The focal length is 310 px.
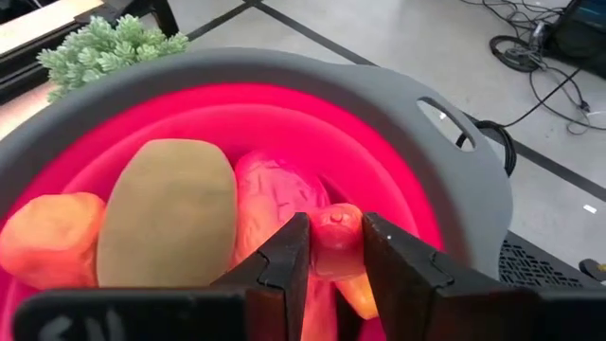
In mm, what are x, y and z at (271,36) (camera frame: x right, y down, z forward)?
(-200, -823, 1840)

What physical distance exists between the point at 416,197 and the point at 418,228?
0.01 meters

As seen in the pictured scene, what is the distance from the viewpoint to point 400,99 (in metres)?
0.14

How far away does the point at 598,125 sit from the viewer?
1512mm

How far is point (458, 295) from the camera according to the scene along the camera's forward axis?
0.05m

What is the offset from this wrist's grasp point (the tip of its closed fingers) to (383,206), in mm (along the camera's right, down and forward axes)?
(28, -2, 40)

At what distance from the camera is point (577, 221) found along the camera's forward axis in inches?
49.16

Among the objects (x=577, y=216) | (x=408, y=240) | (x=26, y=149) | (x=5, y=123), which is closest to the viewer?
(x=408, y=240)

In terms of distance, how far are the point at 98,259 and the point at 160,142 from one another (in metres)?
0.05

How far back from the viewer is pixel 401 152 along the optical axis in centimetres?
14.2

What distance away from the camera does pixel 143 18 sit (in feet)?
1.72

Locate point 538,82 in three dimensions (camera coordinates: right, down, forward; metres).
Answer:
(1.289, -0.493, 1.662)

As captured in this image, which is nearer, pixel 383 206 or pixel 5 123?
pixel 383 206

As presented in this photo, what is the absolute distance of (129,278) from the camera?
3.79 inches

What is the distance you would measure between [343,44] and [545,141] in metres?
1.17

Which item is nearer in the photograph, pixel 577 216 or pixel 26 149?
pixel 26 149

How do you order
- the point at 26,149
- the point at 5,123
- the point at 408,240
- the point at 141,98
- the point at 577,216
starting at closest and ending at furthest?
1. the point at 408,240
2. the point at 26,149
3. the point at 141,98
4. the point at 5,123
5. the point at 577,216

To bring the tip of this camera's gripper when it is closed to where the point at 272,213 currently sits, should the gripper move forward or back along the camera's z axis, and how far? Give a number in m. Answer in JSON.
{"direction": "forward", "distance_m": 0.030}

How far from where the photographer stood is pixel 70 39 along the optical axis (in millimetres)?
291

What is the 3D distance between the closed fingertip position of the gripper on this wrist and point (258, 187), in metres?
0.05

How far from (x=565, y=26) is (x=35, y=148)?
229.1 cm

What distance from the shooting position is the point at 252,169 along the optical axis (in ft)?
0.51

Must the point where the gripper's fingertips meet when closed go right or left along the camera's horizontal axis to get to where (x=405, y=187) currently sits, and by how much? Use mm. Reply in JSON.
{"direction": "right", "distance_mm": 37}

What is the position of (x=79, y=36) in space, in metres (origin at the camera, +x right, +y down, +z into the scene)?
(-0.216, -0.130, 0.289)

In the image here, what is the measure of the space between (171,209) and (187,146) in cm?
2.9

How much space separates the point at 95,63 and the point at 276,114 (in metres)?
0.21

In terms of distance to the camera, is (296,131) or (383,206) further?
(296,131)
